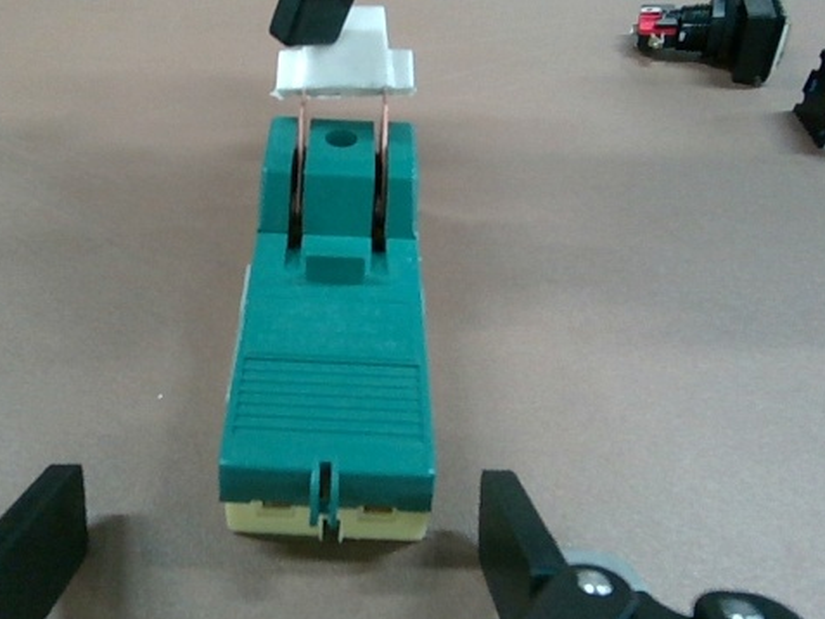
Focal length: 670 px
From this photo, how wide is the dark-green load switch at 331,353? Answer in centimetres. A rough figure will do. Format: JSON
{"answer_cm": 4}
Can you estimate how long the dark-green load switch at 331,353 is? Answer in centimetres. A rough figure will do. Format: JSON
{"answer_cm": 11}
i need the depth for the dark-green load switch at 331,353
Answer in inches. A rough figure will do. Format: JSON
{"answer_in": 6}
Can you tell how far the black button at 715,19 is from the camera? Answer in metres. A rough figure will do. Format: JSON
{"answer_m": 0.32}
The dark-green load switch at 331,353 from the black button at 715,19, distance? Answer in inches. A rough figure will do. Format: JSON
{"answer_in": 11}
